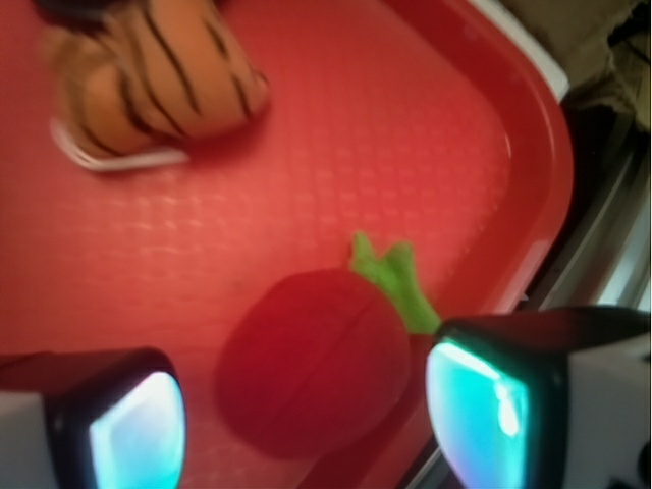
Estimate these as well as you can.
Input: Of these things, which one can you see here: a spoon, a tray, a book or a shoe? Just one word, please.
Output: Tray
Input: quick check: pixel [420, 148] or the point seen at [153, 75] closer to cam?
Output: point seen at [153, 75]
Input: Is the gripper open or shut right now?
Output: The gripper is open.
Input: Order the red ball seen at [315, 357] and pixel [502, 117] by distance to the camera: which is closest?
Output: red ball seen at [315, 357]
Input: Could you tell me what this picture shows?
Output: A red soft toy with a green top and an orange object with black stripes are lying on a red tray, with two glowing gripper fingers in front.
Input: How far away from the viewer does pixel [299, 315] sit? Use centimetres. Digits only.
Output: 7.9
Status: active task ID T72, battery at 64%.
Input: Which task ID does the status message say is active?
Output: T72
